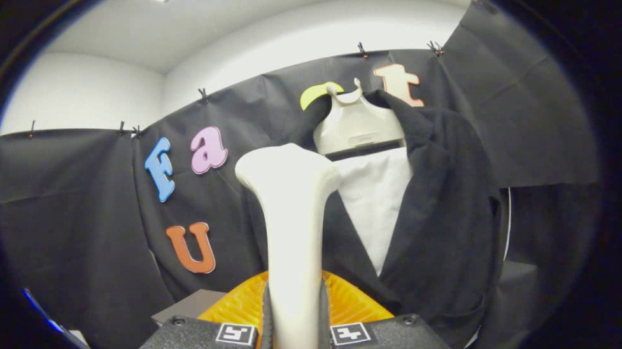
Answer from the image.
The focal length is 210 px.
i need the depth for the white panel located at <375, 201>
That's 27.0 cm.

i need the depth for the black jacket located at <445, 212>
That's 23.3 cm.

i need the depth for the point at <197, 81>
That's 110.7 cm.

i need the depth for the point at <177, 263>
That's 78.7 cm.

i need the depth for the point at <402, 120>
That's 28.4 cm.

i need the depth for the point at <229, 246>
That's 76.5 cm.

